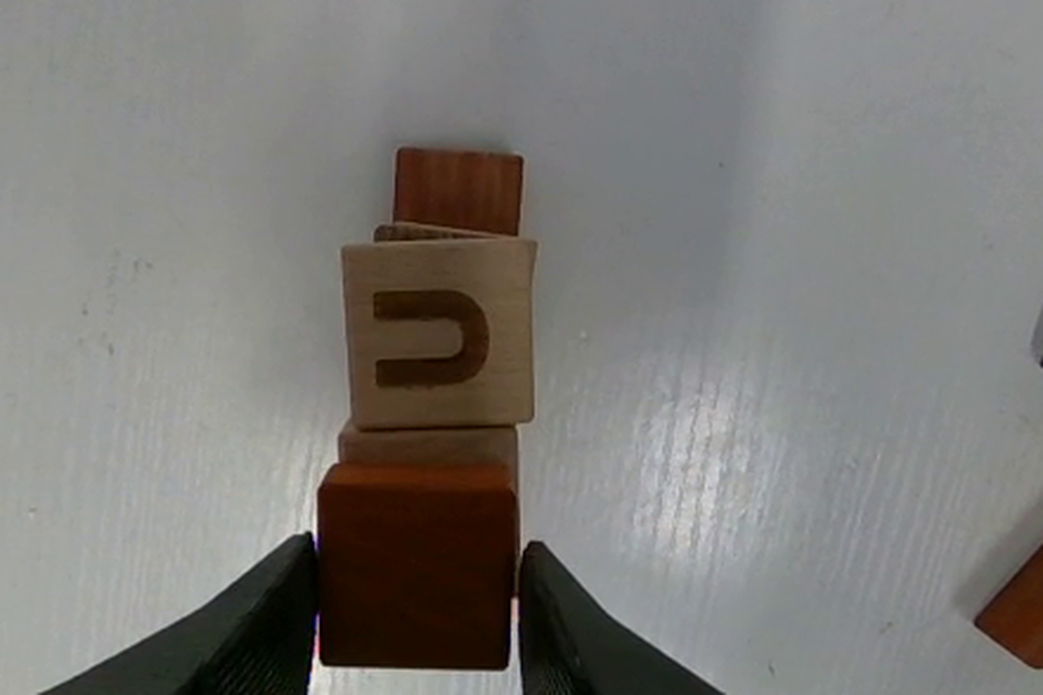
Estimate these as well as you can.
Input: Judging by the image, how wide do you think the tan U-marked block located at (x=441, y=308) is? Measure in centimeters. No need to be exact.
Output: 3 centimeters
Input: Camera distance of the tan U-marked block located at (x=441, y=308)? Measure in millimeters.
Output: 146 millimeters
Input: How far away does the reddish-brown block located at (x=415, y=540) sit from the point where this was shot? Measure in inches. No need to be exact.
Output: 5 inches
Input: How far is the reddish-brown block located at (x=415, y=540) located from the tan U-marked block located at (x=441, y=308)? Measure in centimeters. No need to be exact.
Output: 4 centimeters
